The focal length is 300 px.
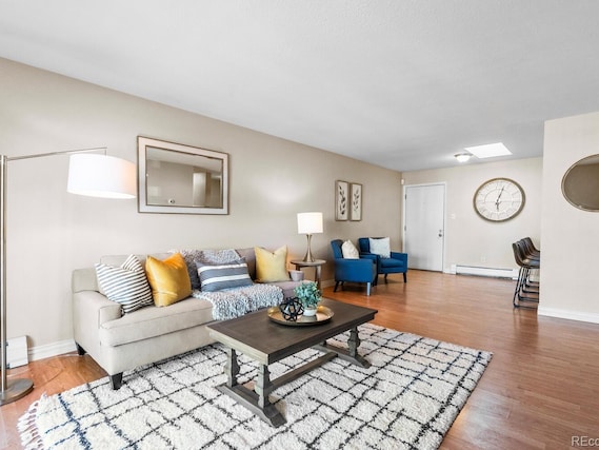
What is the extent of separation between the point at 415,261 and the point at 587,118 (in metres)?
4.48

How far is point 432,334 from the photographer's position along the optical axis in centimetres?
305

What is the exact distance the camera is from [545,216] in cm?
375

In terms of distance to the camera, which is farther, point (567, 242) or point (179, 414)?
point (567, 242)

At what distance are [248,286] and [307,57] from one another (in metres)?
2.14

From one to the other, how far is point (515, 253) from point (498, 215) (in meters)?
2.49

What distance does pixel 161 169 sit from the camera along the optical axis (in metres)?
3.21

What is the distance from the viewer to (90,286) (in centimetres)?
258

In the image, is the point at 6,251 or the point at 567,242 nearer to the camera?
the point at 6,251

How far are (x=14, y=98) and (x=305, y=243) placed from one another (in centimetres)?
368

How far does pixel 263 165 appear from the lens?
4251mm

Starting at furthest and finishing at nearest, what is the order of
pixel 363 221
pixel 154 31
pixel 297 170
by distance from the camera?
pixel 363 221
pixel 297 170
pixel 154 31

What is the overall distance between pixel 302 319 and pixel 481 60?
239cm

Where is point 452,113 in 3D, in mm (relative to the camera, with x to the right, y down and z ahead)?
(1767, -1292, 3488)

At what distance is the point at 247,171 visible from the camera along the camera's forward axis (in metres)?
4.05

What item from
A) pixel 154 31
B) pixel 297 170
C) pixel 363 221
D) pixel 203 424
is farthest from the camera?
pixel 363 221

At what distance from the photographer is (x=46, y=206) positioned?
2546mm

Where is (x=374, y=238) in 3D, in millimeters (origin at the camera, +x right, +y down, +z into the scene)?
(1481, 270, 5979)

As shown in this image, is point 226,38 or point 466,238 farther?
point 466,238

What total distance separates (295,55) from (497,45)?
4.75ft

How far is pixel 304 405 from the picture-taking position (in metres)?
1.84

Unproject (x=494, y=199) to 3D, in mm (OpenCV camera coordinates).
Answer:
(4042, -525, 6245)

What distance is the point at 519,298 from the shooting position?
4378 millimetres
